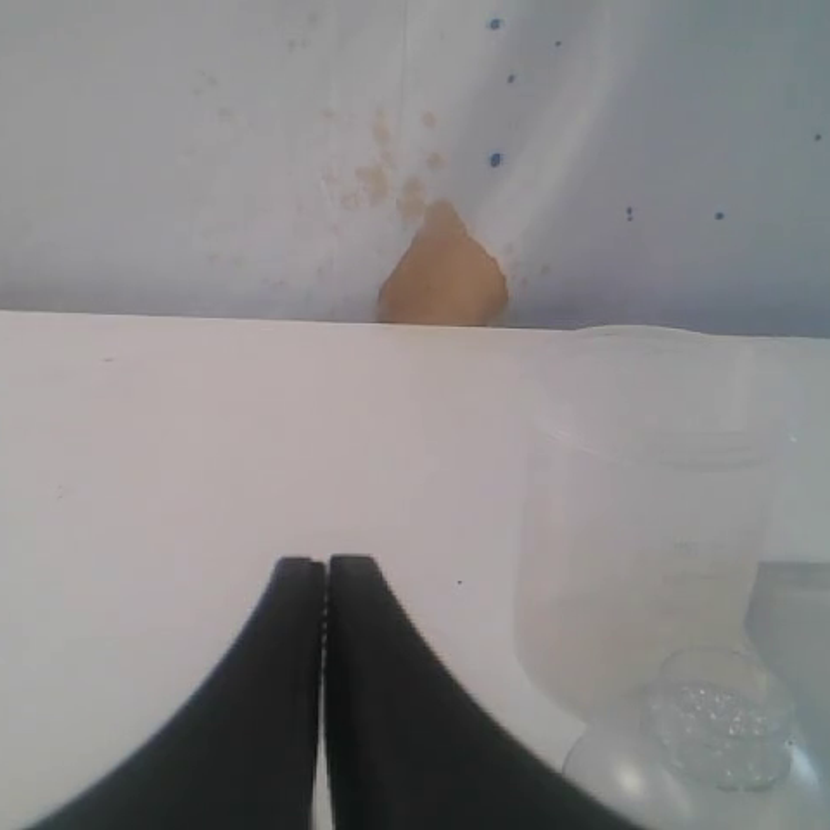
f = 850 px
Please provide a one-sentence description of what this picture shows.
The picture shows dark gripper fingers over a white surface, with clear, see-through objects on the right and a pale wall behind bearing a brown patch and small blue spots.
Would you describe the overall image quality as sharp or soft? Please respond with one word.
Soft
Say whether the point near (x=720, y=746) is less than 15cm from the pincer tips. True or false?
False.
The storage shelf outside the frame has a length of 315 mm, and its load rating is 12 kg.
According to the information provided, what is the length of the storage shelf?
315 mm
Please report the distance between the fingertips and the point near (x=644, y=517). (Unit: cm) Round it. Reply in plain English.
21cm from the fingertips.
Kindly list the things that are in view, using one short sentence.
In view are a white surface, a pale spotted wall with a brown patch, clear see-through objects and dark gripper fingers.
